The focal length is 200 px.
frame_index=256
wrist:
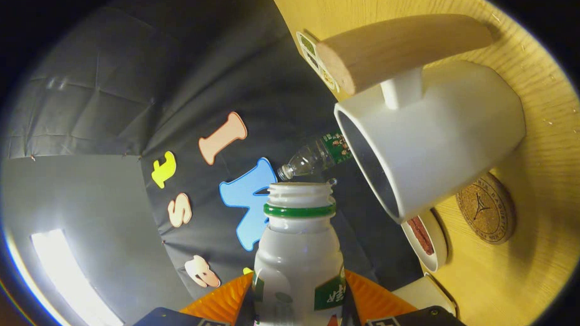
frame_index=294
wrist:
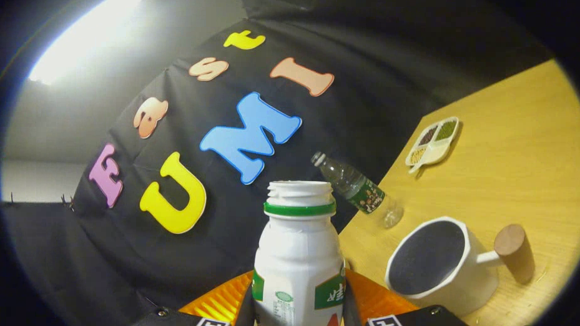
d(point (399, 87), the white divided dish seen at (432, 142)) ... 0.520m
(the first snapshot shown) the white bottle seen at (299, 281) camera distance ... 0.080m
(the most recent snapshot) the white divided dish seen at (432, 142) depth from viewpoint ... 0.416m
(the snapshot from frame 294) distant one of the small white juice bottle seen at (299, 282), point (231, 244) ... point (231, 244)
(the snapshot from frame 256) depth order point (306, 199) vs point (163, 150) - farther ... point (163, 150)
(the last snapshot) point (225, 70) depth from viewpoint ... 0.867m
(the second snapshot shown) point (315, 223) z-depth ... 0.091m
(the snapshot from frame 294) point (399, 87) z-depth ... 0.784m
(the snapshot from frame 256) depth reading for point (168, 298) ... 1.002m
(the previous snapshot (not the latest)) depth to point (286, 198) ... 0.092m
